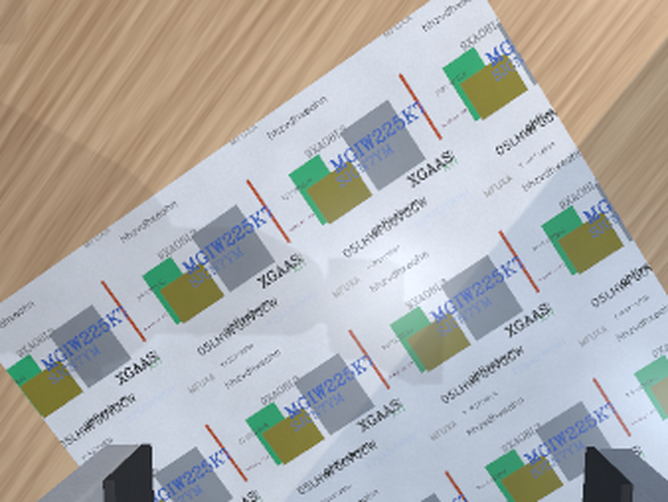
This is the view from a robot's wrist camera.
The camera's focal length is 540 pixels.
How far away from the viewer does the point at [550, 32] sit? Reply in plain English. In this image, the depth of the point at [550, 32] is roughly 18.3 centimeters.
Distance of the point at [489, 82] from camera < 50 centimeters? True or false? True.
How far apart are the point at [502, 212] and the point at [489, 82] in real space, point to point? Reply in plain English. Measured point to point, the point at [502, 212] and the point at [489, 82] are 4.4 centimeters apart.
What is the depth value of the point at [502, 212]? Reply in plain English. As far as I can tell, the point at [502, 212] is 18.6 centimeters from the camera.
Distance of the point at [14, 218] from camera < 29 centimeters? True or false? True.
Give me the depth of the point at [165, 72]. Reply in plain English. The distance from the camera to the point at [165, 72] is 19.4 centimeters.
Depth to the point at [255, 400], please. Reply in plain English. The range from the camera to the point at [255, 400] is 19.4 centimeters.
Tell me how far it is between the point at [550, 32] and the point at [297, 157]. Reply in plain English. The distance separating the point at [550, 32] and the point at [297, 157] is roughly 9.4 centimeters.
